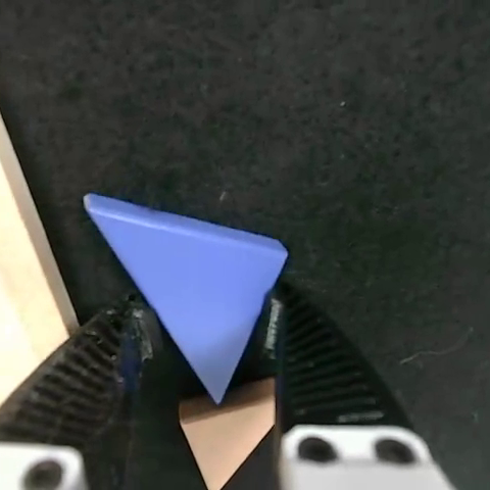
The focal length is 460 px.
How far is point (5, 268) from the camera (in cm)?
10.9
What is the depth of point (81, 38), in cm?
9.6
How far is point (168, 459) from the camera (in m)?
0.150
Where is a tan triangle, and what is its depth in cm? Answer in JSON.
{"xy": [224, 433], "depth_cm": 13.4}
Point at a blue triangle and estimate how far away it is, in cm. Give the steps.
Pixel: (205, 275)
Edges: (148, 301), (249, 233)
Apparent span = sqrt((249 - 148)**2 + (301 - 233)**2) = 122 px
Physical span ~ 3.1 cm
Distance = focal length * physical span / apparent span = 460 * 3.1 / 122 = 11.7 cm
